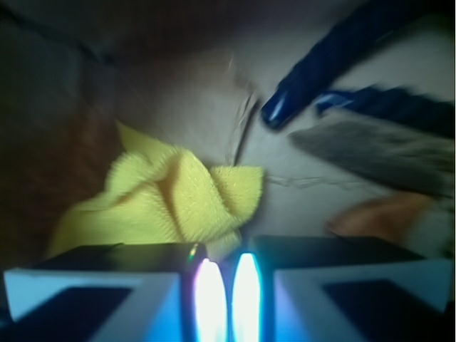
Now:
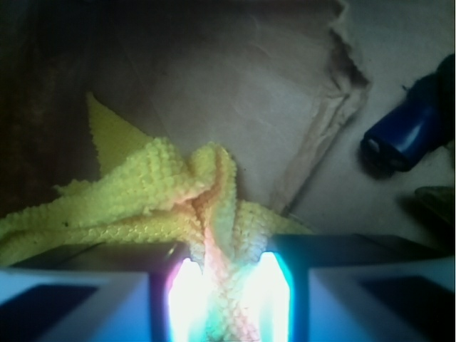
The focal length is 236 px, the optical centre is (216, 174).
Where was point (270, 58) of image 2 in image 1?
[211, 84]
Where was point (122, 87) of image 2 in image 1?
[136, 113]
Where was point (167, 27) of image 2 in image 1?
[155, 76]
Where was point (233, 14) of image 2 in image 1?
[189, 64]
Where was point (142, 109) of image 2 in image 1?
[149, 124]
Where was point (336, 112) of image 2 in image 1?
[247, 105]
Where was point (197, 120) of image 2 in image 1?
[180, 124]
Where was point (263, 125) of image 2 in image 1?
[214, 119]
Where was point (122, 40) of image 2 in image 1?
[131, 87]
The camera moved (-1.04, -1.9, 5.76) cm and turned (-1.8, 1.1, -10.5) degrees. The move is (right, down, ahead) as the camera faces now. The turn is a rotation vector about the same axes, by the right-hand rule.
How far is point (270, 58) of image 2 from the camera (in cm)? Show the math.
In image 1: (211, 84)
Lens distortion: small
Corrected for the turn = (211, 84) rotated by (1.8, -1.1, 10.5) degrees = (224, 76)
Shift in x = 224 - 270 = -46 px
Pixels from centre = 224 - 216 = 8 px
Depth = (focal length · move right - pixels from centre · move ahead) / shift = (236 · (-1.04) - 8 · 5.76) / (-46) = (-245.44 - 46.08) / (-46) = -291.52 / (-46) = 6.3 cm
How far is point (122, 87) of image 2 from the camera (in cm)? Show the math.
In image 1: (136, 113)
Lens distortion: small
Corrected for the turn = (136, 113) rotated by (1.8, -1.1, 10.5) degrees = (144, 90)
Shift in x = 144 - 122 = 22 px
Pixels from centre = 144 - 216 = -72 px
Depth = (focal length · move right - pixels from centre · move ahead) / shift = (236 · (-1.04) - (-72) · 5.76) / 22 = (-245.44 - (-414.72)) / 22 = 169.28 / 22 = 7.7 cm
